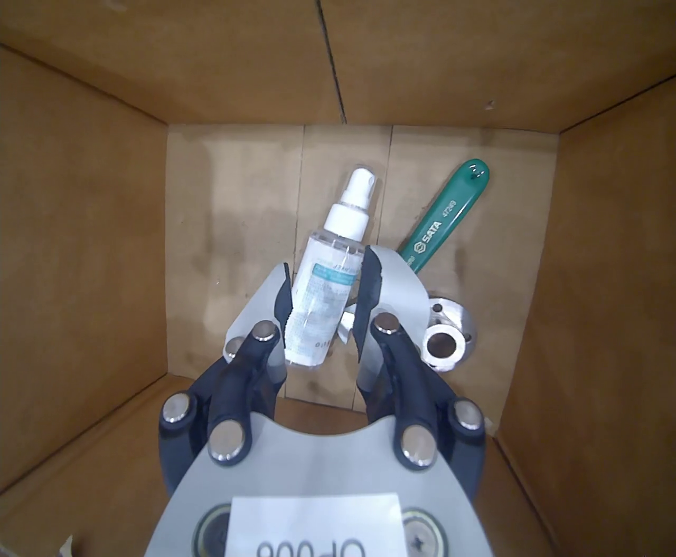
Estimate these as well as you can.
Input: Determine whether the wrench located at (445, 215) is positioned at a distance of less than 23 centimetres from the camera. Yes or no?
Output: Yes
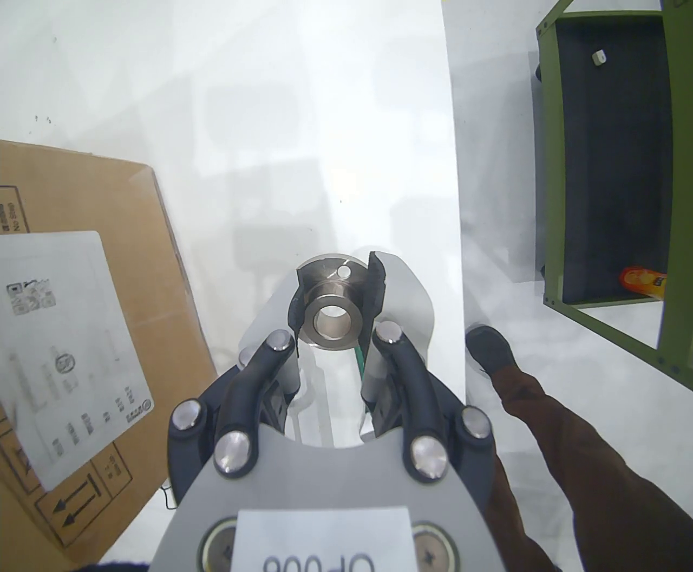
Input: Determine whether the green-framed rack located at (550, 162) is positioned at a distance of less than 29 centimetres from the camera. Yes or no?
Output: No
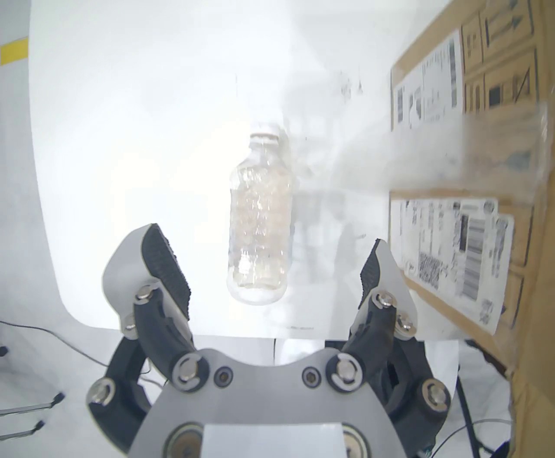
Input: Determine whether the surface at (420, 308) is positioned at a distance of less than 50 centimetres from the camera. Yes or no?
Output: Yes
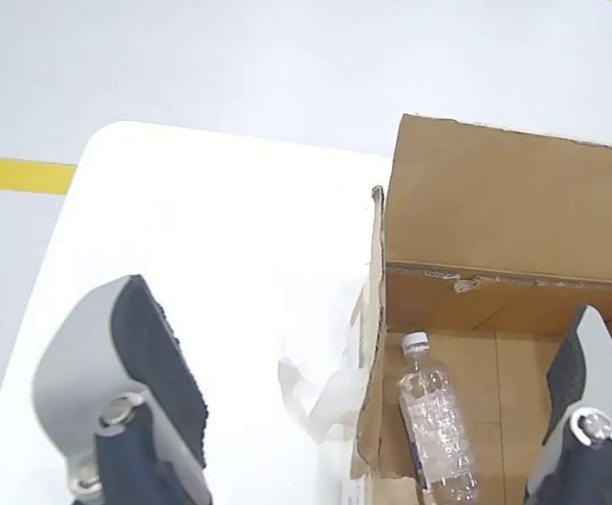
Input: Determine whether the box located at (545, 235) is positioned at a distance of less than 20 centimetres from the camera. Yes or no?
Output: No
